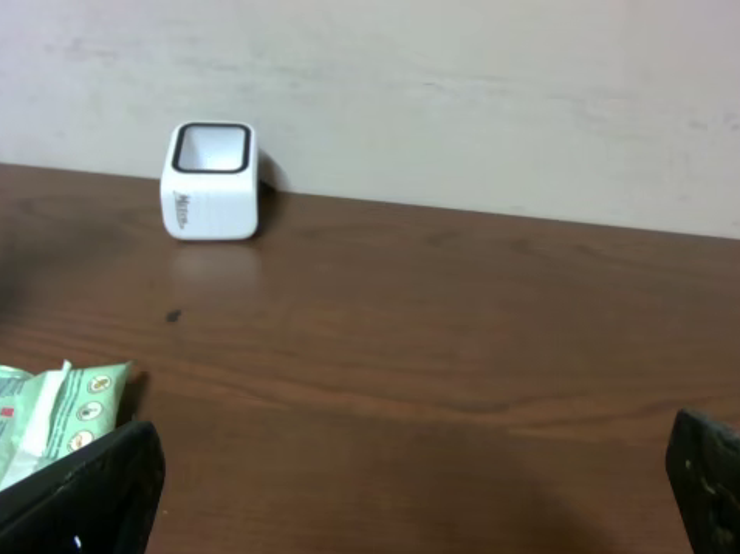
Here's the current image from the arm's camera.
Q1. Would the scanner at (209, 183) be cut away before the middle if you cropped the photo bit by bit from its left side?
A1. yes

Q2. Rebuilding this photo as paper cutout layers, should the scanner at (209, 183) be placed behind the green-and-white pouch at (16, 426)?
A2. yes

Q3. Measuring horizontal pixel position from the image's left edge, is the scanner at (209, 183) nearer to that edge than the green-and-white pouch at (16, 426)?
A3. no

Q4. Discarding the one that sits lower in the picture, which of the scanner at (209, 183) or the green-and-white pouch at (16, 426) is kept?
A4. the scanner

Q5. Would it be wrong to say the gripper is to the right of the green-and-white pouch at (16, 426) in the wrist camera image?
A5. no

Q6. Which of the scanner at (209, 183) or the green-and-white pouch at (16, 426) survives longer if the picture is cropped upward from its bottom?
A6. the scanner

